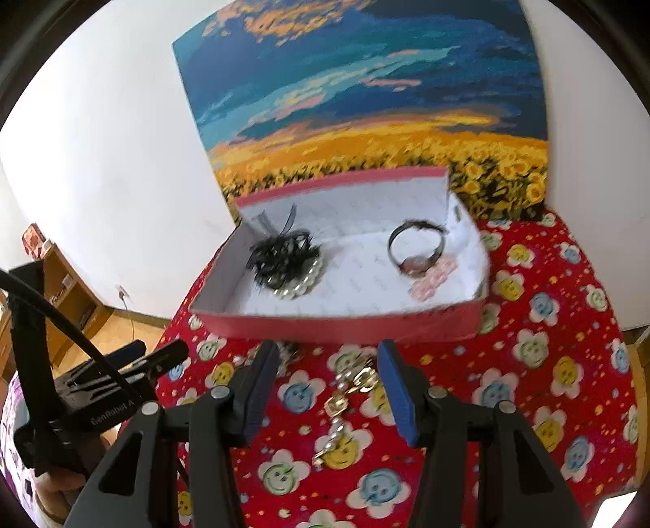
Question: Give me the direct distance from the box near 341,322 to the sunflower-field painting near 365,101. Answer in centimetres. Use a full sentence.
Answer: Going straight from the box near 341,322 to the sunflower-field painting near 365,101 covers 24.9cm.

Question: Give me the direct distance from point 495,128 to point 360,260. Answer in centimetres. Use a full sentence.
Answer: Going straight from point 495,128 to point 360,260 covers 24.0cm.

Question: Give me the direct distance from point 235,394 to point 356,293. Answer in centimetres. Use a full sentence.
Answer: Going straight from point 235,394 to point 356,293 covers 18.9cm.

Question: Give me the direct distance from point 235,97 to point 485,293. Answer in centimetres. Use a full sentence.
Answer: Going straight from point 235,97 to point 485,293 covers 37.0cm.

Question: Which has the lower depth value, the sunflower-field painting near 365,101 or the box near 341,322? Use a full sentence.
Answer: Between the sunflower-field painting near 365,101 and the box near 341,322, the one more in the foreground is the box.

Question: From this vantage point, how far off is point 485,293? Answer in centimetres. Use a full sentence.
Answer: Seen from the camera, point 485,293 lies at a depth of 15.0cm.

